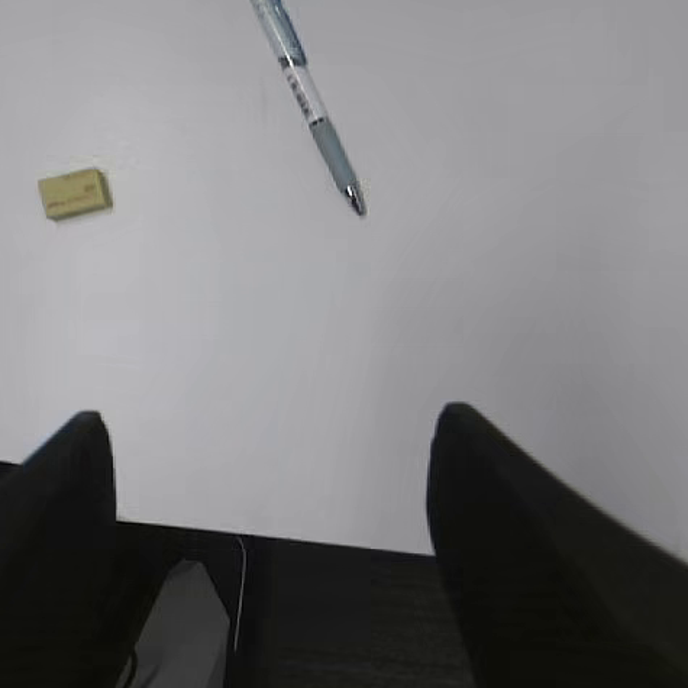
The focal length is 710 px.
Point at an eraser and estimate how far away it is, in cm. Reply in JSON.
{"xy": [73, 194], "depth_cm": 37.5}
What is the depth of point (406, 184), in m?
0.384
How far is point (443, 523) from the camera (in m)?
0.113
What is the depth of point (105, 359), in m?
0.383
